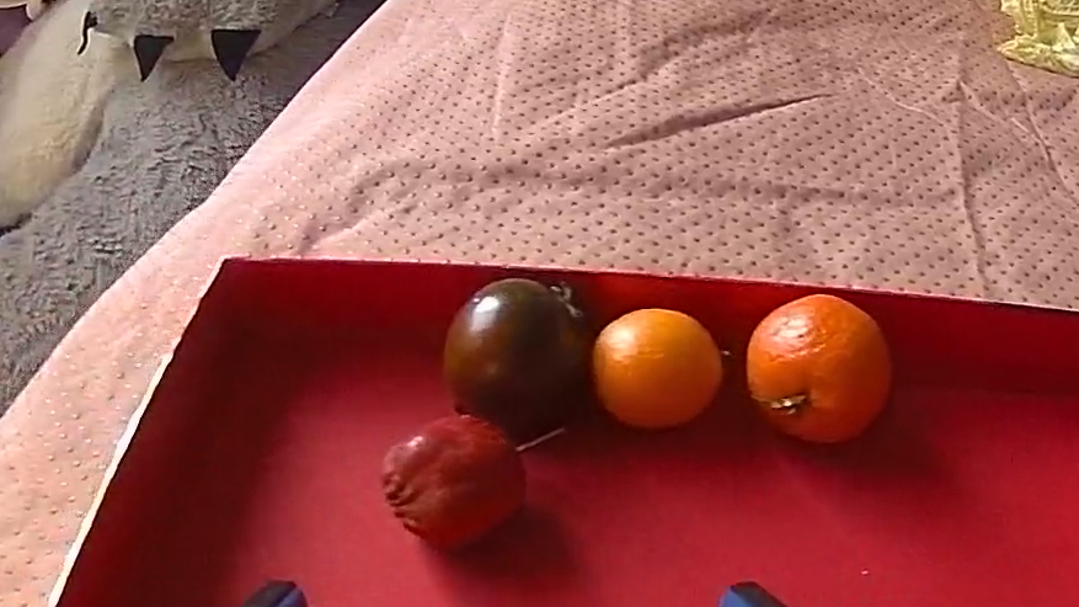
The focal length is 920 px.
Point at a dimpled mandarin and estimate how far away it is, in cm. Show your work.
Location: (818, 369)
Edges: (818, 294), (818, 445)
Apparent size = 445 - 294 = 151 px
Real size ≈ 4.1 cm
Distance from the camera = focal length · real size / apparent size = 920 · 4.1 / 151 = 25.0 cm
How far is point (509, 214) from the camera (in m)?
0.329
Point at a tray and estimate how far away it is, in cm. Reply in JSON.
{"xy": [930, 606], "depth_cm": 21.5}
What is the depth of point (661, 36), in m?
0.403
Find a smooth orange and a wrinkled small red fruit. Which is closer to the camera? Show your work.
Smooth orange: pixel (658, 369), depth ≈ 24.1 cm
Wrinkled small red fruit: pixel (452, 482), depth ≈ 21.3 cm
Depths: 21.3 < 24.1
Closer: wrinkled small red fruit
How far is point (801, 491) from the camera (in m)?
0.240
